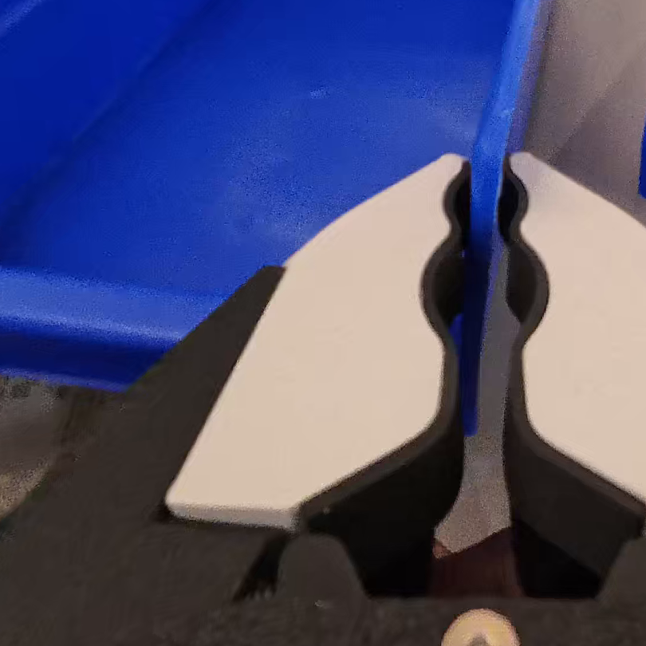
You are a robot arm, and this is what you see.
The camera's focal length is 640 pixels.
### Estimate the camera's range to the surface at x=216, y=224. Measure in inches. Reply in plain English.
The range from the camera to the surface at x=216, y=224 is 9.6 inches.

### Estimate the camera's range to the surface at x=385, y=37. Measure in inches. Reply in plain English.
The range from the camera to the surface at x=385, y=37 is 11.2 inches.

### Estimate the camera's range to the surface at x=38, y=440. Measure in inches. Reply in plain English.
The range from the camera to the surface at x=38, y=440 is 23.5 inches.

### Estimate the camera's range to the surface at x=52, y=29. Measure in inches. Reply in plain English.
The range from the camera to the surface at x=52, y=29 is 10.8 inches.

